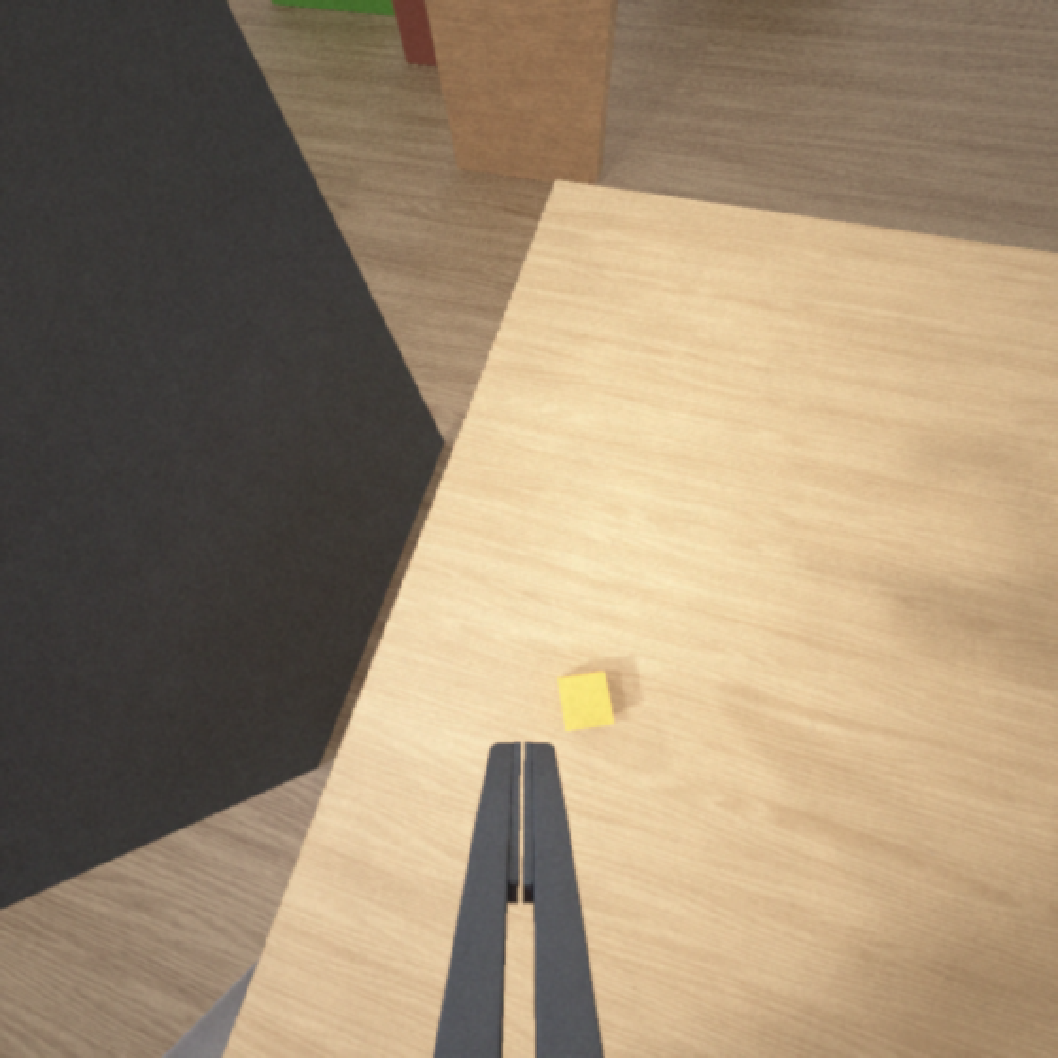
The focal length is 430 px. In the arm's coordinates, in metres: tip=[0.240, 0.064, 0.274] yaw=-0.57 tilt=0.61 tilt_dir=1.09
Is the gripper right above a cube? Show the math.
Cube: at (584, 701)
Where the gripper would land if lowered vertically: (544, 690)
Offset right in the picture ≈ 0.028 m
Offset up in the picture ≈ -0.005 m
Picture right, in the arm's axes = (cos(yaw), sin(yaw)) = (cos(-0.57), sin(-0.57)) = (0.842, -0.540)
Picture up, in the arm's axes = (-sin(yaw), cos(yaw)) = (0.540, 0.842)
Move = offset right * picture right + offset up * picture up = 0.028 * (0.842, -0.540) + (-0.005) * (0.540, 0.842) = (0.021, -0.019) m
Target = tip + move = (0.240, 0.064) + (0.021, -0.019) = (0.261, 0.045) m
Distance to move = sqrt(0.021^2 + (-0.019)^2) = 0.028 m
Lined up (within 0.02 m)? 0.028 >= 0.02, so no
